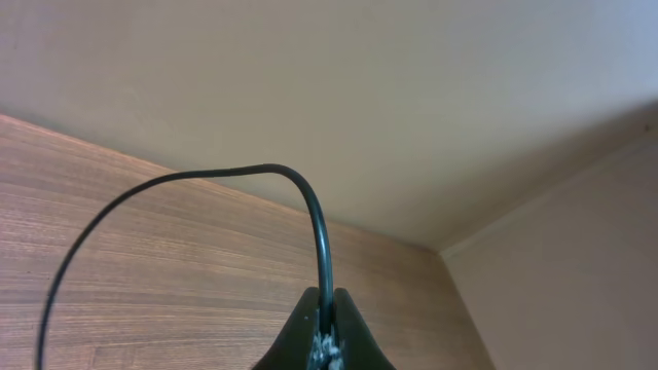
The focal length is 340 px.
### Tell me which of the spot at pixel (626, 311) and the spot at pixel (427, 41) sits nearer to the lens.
the spot at pixel (427, 41)

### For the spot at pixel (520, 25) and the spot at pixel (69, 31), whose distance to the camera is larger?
the spot at pixel (520, 25)

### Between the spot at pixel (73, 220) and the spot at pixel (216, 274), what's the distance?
roughly 192 millimetres

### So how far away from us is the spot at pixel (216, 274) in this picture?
roughly 491 millimetres

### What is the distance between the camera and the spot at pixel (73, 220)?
roughly 401 millimetres

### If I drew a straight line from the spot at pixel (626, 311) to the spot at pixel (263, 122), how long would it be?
roughly 914 millimetres

